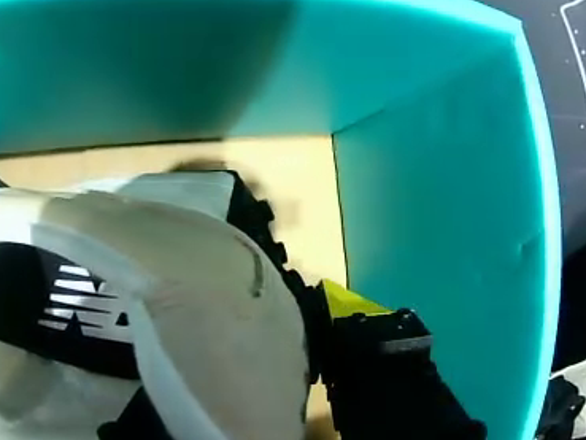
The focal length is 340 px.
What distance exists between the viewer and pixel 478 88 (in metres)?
0.090

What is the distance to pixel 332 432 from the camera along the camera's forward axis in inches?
8.05

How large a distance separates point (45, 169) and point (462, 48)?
0.645ft

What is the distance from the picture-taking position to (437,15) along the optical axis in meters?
0.062

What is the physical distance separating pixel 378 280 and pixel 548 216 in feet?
0.337

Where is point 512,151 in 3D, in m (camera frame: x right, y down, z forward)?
(0.065, -0.018, 0.083)

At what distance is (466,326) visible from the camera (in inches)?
4.40

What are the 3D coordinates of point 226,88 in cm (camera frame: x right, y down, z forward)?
(-2.1, -4.1, 9.9)

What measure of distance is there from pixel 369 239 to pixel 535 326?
103mm

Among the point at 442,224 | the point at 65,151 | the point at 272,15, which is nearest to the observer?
the point at 272,15

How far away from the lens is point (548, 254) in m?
0.077

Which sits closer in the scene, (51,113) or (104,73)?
(104,73)

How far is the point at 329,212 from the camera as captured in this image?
19.9cm

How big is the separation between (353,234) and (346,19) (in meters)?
0.137

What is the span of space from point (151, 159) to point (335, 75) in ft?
0.363

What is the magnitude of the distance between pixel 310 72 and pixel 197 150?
0.314ft

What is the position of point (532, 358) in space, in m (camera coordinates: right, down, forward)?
(0.075, 0.048, 0.081)

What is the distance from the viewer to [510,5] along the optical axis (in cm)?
28.5

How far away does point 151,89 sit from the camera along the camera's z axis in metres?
0.090

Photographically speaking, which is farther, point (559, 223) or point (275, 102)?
point (275, 102)

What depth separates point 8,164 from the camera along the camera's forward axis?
0.136 meters

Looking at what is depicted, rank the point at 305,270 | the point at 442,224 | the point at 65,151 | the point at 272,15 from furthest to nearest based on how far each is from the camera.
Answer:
1. the point at 305,270
2. the point at 65,151
3. the point at 442,224
4. the point at 272,15
